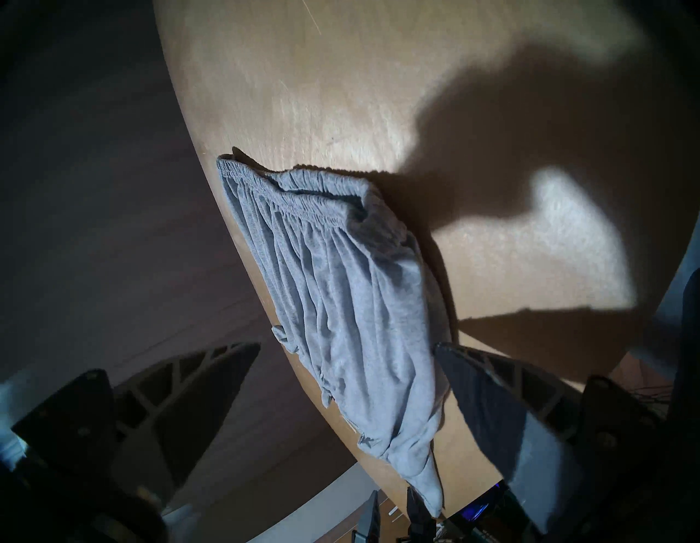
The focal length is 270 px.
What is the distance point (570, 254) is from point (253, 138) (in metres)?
0.231

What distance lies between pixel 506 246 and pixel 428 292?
0.039 metres

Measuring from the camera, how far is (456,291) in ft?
0.380

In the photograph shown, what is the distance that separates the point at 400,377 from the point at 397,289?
79 mm

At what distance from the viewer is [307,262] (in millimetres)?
217

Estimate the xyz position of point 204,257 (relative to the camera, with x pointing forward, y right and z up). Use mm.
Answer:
(1081, -595, 48)

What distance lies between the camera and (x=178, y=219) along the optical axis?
0.961 m

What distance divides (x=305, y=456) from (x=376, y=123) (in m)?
2.505

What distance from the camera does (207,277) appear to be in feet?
3.695

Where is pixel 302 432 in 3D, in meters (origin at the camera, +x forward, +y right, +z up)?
(2.074, -0.363, -1.348)

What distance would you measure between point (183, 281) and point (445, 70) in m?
1.228

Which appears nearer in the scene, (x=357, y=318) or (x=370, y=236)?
(x=370, y=236)

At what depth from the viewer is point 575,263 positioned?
0.070 meters

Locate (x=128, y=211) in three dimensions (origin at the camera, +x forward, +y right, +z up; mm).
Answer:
(834, -766, 202)

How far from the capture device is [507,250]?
0.087 m

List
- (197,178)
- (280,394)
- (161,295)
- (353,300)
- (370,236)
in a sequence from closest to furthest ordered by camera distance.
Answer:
1. (370,236)
2. (353,300)
3. (197,178)
4. (161,295)
5. (280,394)

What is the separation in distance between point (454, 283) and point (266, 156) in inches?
7.00

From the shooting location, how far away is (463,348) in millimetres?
95

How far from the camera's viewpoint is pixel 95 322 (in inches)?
35.11

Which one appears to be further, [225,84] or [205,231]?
[205,231]

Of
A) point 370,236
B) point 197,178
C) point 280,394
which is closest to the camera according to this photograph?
point 370,236

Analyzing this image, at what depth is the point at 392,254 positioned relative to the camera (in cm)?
11.1

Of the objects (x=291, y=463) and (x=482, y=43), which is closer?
(x=482, y=43)
